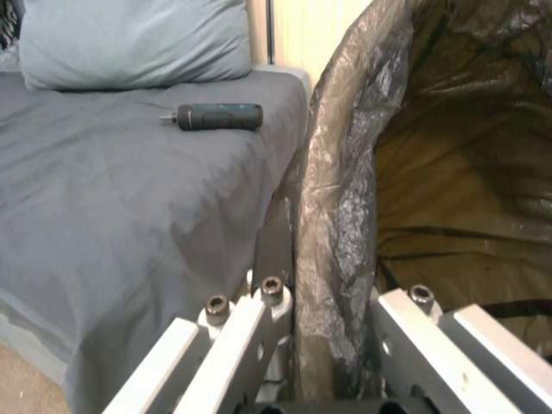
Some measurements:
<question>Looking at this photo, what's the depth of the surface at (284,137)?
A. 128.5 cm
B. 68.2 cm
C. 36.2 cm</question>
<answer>B</answer>
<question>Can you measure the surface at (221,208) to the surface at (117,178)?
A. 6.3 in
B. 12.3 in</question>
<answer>A</answer>
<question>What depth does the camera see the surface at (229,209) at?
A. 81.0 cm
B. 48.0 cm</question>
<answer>B</answer>
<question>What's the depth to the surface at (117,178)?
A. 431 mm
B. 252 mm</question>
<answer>A</answer>
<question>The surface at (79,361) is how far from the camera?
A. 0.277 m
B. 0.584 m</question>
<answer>A</answer>
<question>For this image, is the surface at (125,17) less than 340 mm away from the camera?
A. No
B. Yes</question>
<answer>A</answer>
